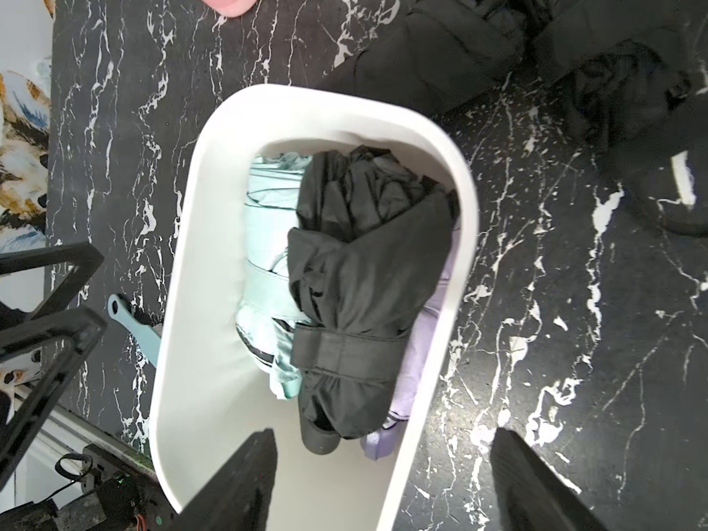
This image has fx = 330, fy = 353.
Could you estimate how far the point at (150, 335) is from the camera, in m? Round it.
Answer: About 0.44 meters
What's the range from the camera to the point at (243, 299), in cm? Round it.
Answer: About 25 centimeters
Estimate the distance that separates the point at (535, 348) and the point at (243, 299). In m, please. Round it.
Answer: About 0.22 meters
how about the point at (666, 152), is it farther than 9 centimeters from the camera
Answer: Yes
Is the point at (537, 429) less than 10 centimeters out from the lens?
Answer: No
